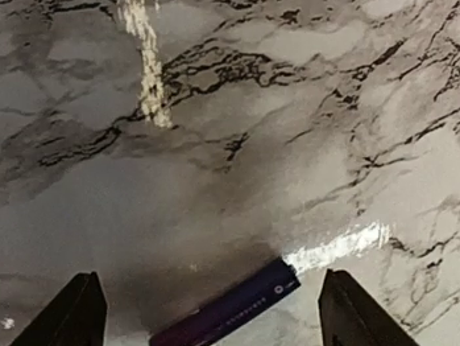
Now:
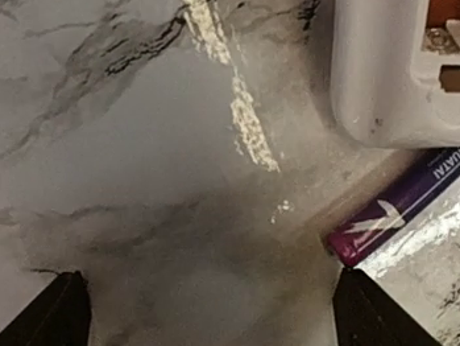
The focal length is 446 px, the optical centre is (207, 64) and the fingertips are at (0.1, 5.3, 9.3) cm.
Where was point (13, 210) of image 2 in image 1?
out of view
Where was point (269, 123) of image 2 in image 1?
[174, 235]
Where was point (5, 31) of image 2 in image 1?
out of view
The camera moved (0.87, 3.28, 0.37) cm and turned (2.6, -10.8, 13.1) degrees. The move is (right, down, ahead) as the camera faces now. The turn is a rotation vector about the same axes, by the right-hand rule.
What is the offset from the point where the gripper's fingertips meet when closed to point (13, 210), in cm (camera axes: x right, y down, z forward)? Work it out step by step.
Same point in image 1: out of view, so can't triangulate
Depth ≈ 9.7 cm
Right of the camera ≈ -4.7 cm
Down from the camera ≈ 3.5 cm
From the fingertips = (right, down, depth) - fingertips = (-4.7, 3.5, 9.7) - (0.1, 5.3, 9.3) = (-4.8, -1.8, 0.4) cm
Between the fingers? maybe
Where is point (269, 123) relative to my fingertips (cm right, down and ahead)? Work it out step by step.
Same point in image 1: (174, 235)
Lens distortion: large, but it mostly cancels out here
Corrected for the turn = (174, 235) rotated by (-2.6, 10.8, -13.1) degrees = (301, 254)
Shift in y = 254 - 123 = 131 px
Pixels from centre = 254 - 64 = 190 px
Depth = (focal length · move down - pixels from centre · move ahead) / shift = (446 · 3.28 - 190 · 0.37) / 131 = (1462.88 - 70.3) / 131 = 1392.58 / 131 = 10.6 cm
Right of the camera = (x - centre x) · depth / focal length = (269 - 207) · 10.6 / 446 = 1.5 cm
Down from the camera = (y - centre y) · depth / focal length = (123 - 64) · 10.6 / 446 = 1.4 cm
From the fingertips = (right, down, depth) - fingertips = (1.5, 1.4, 10.6) - (0.1, 5.3, 9.3) = (1.4, -3.9, 1.3) cm
Between the fingers? no
